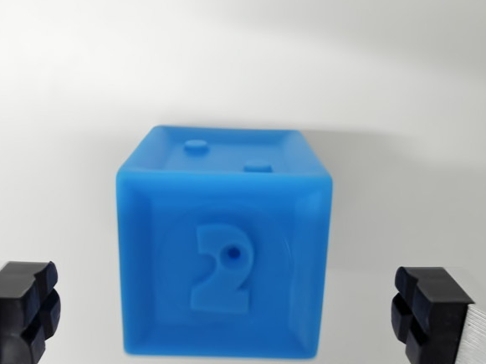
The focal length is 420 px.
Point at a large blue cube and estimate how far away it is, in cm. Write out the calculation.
Pixel: (225, 208)
Endpoints: (120, 239), (326, 244)
Apparent size = sqrt((326 - 120)^2 + (244 - 239)^2) = 206 px
True size ≈ 5.3 cm
Distance from the camera = focal length * true size / apparent size = 420 * 5.3 / 206 = 10.8 cm
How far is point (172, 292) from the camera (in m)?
0.113
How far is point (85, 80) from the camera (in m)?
0.149
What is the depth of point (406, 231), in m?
0.165
